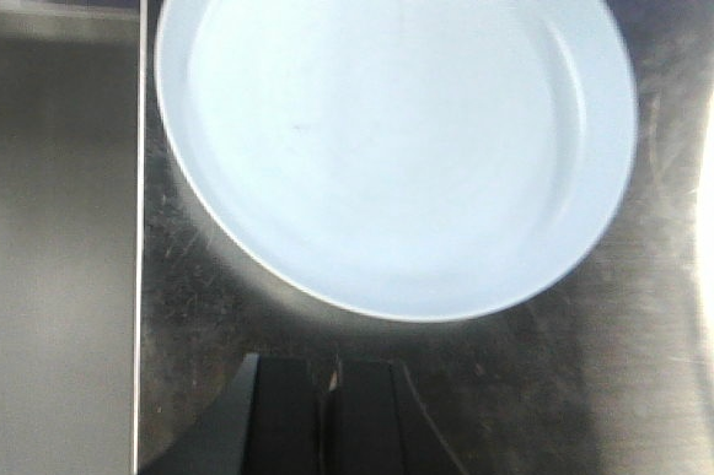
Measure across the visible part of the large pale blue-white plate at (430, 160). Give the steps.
Actual size ≈ 17.8 cm
Edges: (177, 160), (632, 160)
Size in pixels = 632 - 177 = 455 px
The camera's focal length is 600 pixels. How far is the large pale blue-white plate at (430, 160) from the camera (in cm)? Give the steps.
Depth = focal length · actual size / size in pixels = 600 · 17.8 / 455 = 23.5 cm
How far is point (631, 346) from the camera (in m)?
0.238
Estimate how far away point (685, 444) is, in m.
0.232
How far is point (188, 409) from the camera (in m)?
0.208
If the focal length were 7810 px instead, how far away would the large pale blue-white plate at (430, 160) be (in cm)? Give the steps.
Depth = focal length · actual size / size in pixels = 7810 · 17.8 / 455 = 305.5 cm
